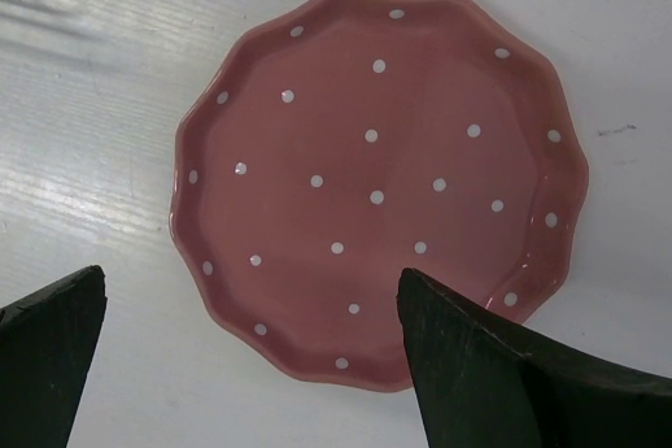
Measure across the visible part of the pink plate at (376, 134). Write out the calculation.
Real size ~ 19.4 cm
Edges: (195, 280), (559, 85)
Size in the image = sqrt((559 - 195)**2 + (280 - 85)**2) = 413 px
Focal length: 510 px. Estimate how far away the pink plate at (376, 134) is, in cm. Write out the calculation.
Depth = focal length * real size / size in the image = 510 * 19.4 / 413 = 24.0 cm
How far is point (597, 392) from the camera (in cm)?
6.0
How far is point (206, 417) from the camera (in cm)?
30.0
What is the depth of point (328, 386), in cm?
29.0
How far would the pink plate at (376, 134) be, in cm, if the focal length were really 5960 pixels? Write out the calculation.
Depth = focal length * real size / size in the image = 5960 * 19.4 / 413 = 280.0 cm
